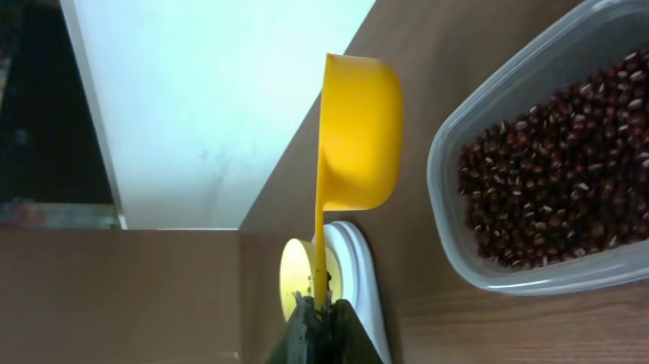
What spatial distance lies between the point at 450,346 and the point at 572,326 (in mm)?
121

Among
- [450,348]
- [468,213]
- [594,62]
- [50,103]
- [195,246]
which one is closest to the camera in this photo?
[594,62]

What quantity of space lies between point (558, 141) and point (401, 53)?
263 mm

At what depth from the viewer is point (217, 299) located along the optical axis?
1.161 metres

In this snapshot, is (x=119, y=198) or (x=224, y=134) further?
(x=119, y=198)

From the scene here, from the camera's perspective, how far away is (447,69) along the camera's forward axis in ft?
1.149

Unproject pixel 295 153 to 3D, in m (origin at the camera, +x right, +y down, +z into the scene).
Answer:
(-0.060, -0.060, 0.760)

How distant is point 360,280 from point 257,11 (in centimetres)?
38.1

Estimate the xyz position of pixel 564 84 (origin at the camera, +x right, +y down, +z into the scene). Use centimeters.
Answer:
(13.5, -5.5, 19.6)

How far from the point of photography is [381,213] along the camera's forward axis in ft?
1.445

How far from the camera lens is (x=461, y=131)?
0.236m

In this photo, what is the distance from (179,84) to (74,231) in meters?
0.769

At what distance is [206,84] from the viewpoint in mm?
604

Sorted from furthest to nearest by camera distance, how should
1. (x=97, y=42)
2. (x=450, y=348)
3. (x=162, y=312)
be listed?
(x=162, y=312)
(x=97, y=42)
(x=450, y=348)

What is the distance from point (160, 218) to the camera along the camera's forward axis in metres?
1.106

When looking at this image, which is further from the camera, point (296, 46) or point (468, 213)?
point (296, 46)

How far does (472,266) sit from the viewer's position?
0.217 meters

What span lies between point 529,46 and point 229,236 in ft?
3.942

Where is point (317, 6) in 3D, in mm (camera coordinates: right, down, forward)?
(-8, -241, 488)

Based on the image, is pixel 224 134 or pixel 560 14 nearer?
pixel 560 14

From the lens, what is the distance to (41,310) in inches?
38.31

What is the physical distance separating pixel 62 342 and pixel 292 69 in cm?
97.5

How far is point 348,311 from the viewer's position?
8.2 cm
